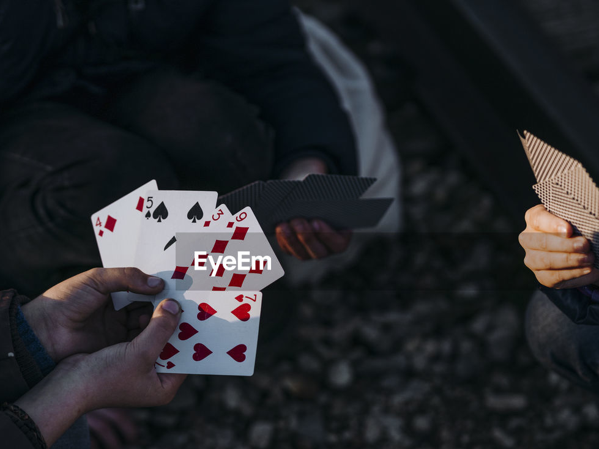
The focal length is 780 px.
distance from camera to the braided bracelet at (27, 430)? approximately 21.1 in
distance from camera to the spot at (154, 0)? approximately 28.6 in
distance from camera to the blue knit sweater cuff at (33, 344)? approximately 22.9 in
distance from camera to the hearts playing card at (214, 334)? approximately 23.5 in
